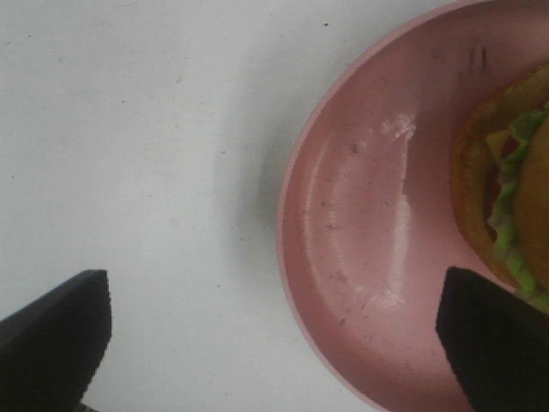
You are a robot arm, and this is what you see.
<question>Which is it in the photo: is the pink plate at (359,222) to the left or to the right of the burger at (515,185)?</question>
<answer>Left.</answer>
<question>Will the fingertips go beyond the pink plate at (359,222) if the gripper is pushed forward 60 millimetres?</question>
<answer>No.</answer>
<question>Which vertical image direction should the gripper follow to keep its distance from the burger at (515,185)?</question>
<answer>Down.</answer>
